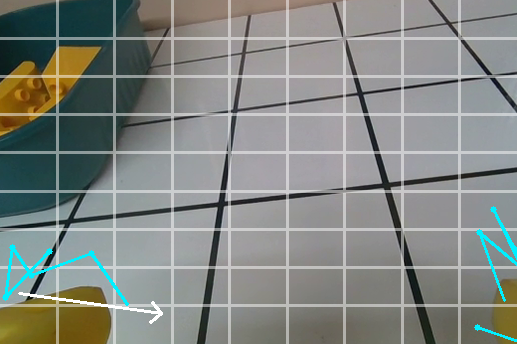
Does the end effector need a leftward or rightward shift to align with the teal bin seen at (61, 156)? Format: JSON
{"estimate": "left"}
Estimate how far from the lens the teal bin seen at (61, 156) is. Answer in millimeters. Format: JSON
{"estimate_mm": 240}
